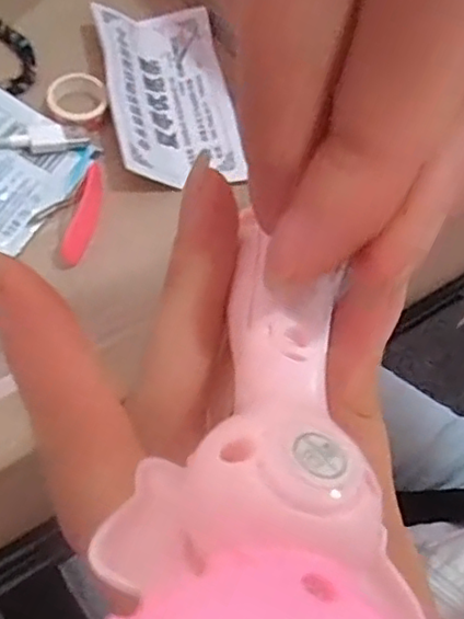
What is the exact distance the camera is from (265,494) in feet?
0.268

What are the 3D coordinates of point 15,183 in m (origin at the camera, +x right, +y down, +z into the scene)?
(-0.105, -0.059, 0.329)

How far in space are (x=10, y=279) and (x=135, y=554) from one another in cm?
4.0

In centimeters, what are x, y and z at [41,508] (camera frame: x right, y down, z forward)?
(-7.1, 7.4, 23.7)

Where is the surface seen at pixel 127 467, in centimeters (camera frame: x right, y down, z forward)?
(-1.6, 2.3, 9.7)

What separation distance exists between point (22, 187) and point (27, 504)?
16.1 centimetres

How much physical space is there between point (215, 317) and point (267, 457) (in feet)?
0.133

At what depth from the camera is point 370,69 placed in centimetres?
8.9

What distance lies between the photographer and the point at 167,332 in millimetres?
120

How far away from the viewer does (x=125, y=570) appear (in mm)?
84

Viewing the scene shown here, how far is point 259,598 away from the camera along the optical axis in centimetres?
7.6

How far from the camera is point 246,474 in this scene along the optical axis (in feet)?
0.274

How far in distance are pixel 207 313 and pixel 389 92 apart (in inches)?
1.88

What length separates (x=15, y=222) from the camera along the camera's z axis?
0.321 meters

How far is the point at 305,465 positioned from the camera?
84 millimetres

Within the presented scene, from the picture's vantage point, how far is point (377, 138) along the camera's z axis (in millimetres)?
92

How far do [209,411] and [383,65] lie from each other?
6.1 cm
